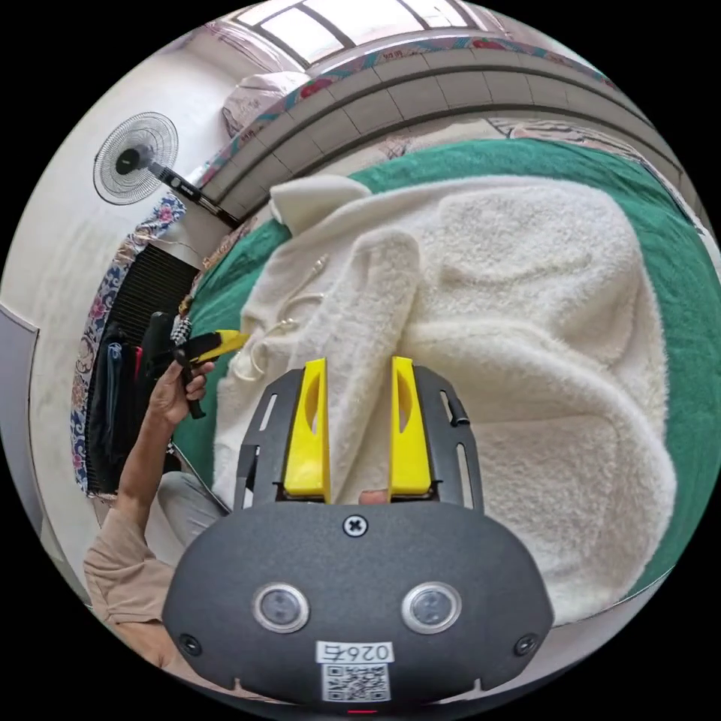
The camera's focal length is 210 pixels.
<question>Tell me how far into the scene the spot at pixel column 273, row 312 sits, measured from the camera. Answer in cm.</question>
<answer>35.6 cm.</answer>
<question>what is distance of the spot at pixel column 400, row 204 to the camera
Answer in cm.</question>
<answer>26.1 cm.</answer>
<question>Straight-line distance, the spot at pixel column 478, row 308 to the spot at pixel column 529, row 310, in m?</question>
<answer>0.049 m.</answer>
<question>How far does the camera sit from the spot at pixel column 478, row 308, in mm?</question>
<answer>178 mm.</answer>
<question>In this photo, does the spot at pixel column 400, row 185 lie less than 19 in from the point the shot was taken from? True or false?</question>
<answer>True.</answer>
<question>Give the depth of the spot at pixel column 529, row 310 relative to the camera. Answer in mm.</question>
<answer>152 mm.</answer>
